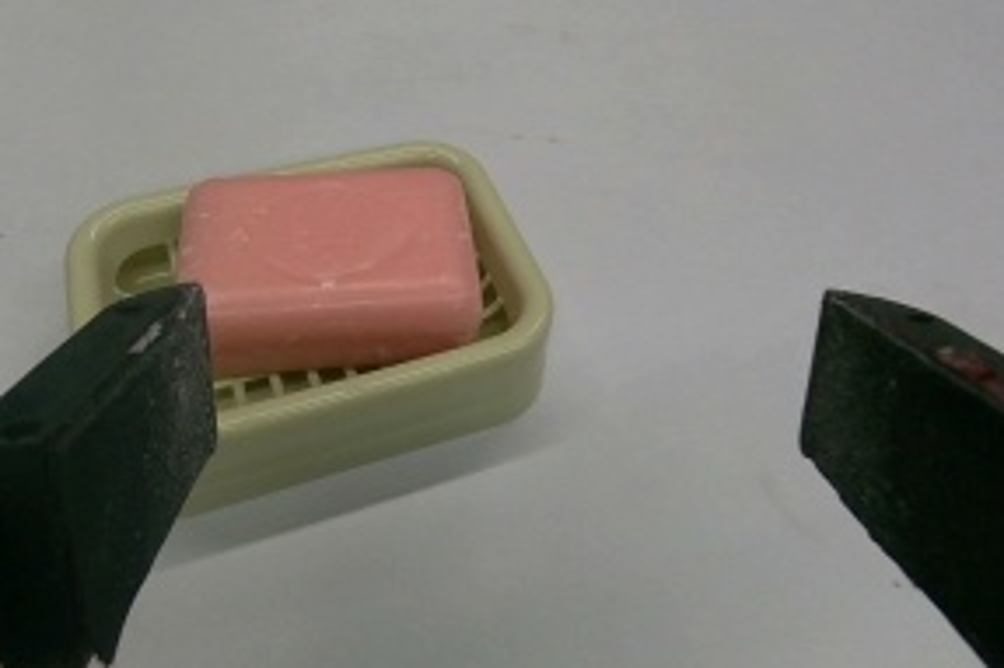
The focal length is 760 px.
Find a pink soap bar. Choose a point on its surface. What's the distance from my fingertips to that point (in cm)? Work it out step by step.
Where the fingertips would meet: pixel (502, 327), depth ≈ 11.2 cm
Pink soap bar: pixel (327, 257), depth ≈ 19.1 cm
Ahead = object depth - fingertip depth = 19.1 - 11.2 = 7.9 cm
Right of the fingertips ≈ -3.7 cm
Down from the fingertips ≈ -1.3 cm
Distance = √(ahead² + right² + down²) = √(7.9² + (-3.7)² + (-1.3)²) = 8.8 cm
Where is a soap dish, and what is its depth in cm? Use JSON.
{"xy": [306, 421], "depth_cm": 18.2}
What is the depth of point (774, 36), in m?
0.343
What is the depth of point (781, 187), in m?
0.279
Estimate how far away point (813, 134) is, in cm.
30.0
